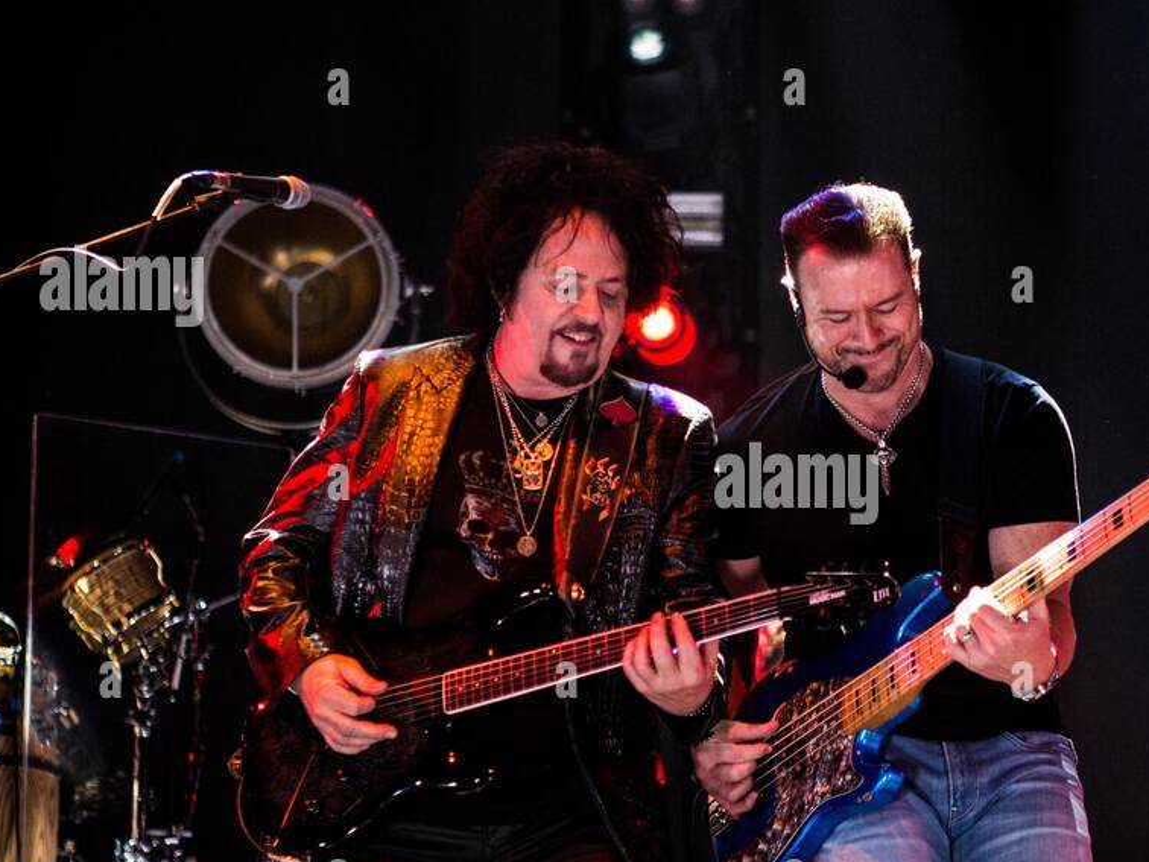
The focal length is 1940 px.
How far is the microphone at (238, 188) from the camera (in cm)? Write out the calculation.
Opposite edges: (165, 191), (313, 190)
Physical size across the line of sight ≈ 31.9 cm
Size in the image = √((313 - 165)² + (191 - 190)²) = 148 px
Depth = focal length · physical size / size in the image = 1940 · 31.9 / 148 = 418.1 cm
